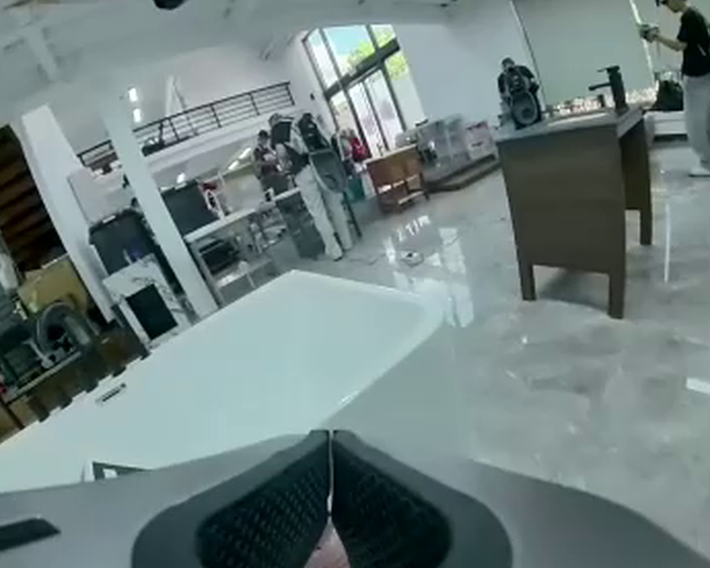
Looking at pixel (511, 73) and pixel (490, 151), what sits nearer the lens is pixel (511, 73).
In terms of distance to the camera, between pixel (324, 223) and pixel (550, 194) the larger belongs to pixel (324, 223).
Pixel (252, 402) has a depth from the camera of 0.96 meters.
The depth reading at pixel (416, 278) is 2.11 meters.
